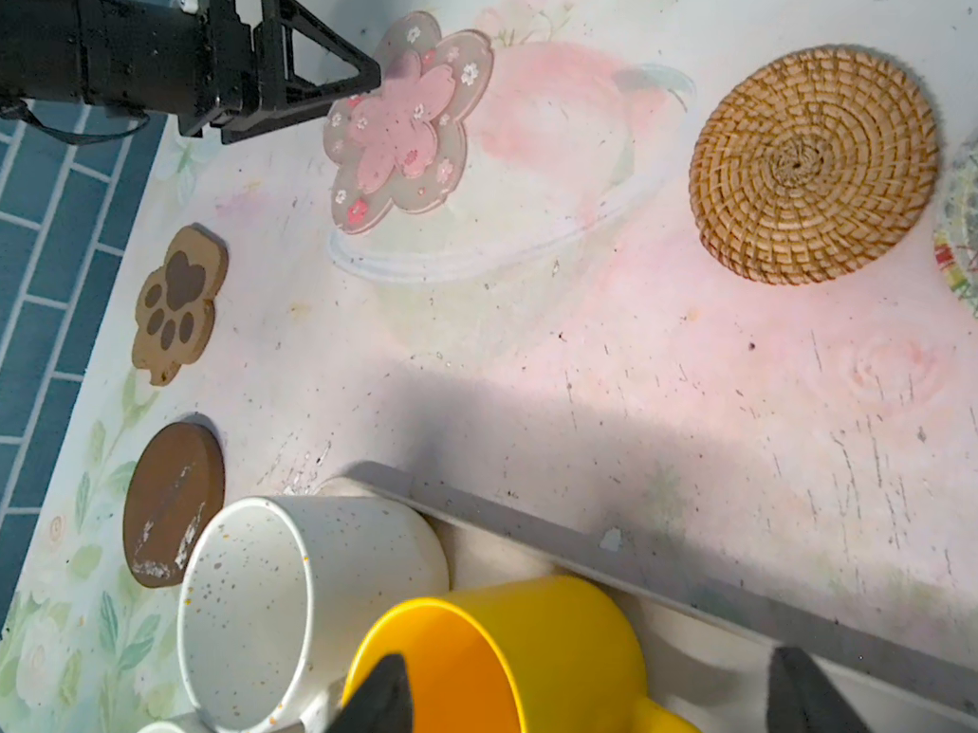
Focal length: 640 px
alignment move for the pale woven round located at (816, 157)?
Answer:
right by 10.8 cm, up by 1.6 cm
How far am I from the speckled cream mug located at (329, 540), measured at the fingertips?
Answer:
21.3 cm
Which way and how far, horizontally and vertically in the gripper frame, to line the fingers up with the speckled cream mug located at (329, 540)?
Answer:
left by 10.7 cm, down by 11.8 cm
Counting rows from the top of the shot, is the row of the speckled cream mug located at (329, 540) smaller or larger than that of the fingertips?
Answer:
smaller
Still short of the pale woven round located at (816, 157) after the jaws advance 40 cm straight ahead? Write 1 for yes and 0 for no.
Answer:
0
